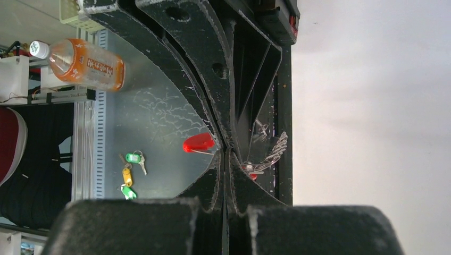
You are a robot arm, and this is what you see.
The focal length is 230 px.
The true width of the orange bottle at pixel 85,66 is 3.8 inches.
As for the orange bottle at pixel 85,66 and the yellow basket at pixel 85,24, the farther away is the yellow basket.
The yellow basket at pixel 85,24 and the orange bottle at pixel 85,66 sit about 7.5 inches from each other.
